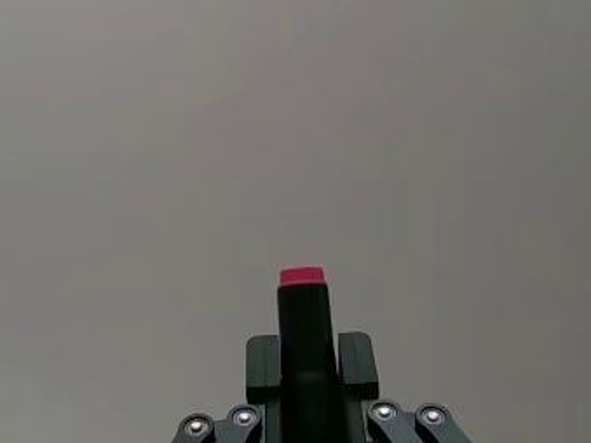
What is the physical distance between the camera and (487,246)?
418mm

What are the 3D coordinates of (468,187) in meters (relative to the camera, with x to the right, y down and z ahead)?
(0.103, -0.021, 0.411)

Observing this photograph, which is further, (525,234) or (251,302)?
(251,302)

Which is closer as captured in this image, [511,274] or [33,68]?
[511,274]

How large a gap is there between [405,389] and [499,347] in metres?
0.070

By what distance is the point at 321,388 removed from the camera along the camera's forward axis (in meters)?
0.149

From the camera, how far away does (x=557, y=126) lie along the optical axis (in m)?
0.383

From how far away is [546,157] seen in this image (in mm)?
391

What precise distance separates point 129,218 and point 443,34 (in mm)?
254

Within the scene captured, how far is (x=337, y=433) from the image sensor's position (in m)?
0.148

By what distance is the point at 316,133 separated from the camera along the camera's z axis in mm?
431

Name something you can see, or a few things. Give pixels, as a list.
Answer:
- red cap (300, 276)

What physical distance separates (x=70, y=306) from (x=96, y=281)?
0.035 metres

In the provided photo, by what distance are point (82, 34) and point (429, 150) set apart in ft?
0.812

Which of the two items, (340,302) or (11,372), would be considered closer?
(340,302)

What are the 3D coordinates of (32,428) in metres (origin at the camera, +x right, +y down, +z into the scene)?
(-0.218, 0.170, 0.585)

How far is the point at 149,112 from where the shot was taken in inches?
18.26

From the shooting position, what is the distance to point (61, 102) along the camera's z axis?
483 millimetres
